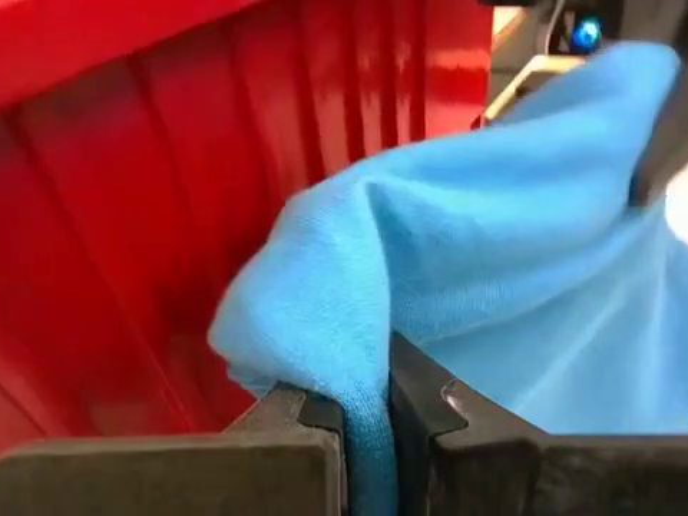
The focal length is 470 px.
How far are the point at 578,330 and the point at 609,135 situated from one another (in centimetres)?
5.9

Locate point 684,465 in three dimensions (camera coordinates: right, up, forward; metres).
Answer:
(0.026, -0.016, 0.037)

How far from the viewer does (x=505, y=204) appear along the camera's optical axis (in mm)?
122

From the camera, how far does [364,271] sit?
0.093 meters

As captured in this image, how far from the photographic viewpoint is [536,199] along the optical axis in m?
0.125

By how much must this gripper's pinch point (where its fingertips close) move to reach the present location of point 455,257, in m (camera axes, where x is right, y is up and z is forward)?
(0.025, 0.020, 0.007)

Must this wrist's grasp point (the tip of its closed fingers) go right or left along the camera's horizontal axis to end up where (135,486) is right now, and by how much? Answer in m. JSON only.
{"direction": "left", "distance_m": 0.019}

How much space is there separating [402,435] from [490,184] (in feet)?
0.246

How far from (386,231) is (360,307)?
0.029 meters

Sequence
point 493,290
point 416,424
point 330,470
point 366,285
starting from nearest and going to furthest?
point 330,470
point 416,424
point 366,285
point 493,290

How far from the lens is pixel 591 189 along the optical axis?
5.13 inches

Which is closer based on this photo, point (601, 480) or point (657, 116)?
point (601, 480)

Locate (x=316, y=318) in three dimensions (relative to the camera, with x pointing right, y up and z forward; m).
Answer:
(-0.005, -0.011, 0.084)

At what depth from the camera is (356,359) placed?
0.080 m

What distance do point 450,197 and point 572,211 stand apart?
37mm

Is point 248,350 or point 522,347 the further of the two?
point 522,347

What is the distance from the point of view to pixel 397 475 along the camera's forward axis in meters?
0.076

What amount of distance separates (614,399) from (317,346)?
0.128m

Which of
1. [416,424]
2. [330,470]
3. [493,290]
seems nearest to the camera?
[330,470]

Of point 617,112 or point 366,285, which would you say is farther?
point 617,112

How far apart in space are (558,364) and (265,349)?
105 millimetres

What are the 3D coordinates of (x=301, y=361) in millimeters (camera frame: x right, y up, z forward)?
(-7, -18, 78)

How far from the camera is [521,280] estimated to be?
5.08 inches

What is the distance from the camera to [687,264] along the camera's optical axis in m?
0.175

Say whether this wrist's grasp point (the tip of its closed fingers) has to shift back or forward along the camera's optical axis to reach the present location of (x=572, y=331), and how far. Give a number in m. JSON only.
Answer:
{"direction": "forward", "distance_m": 0.039}

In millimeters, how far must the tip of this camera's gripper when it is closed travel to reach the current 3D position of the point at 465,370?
41

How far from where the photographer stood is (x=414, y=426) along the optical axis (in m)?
0.065
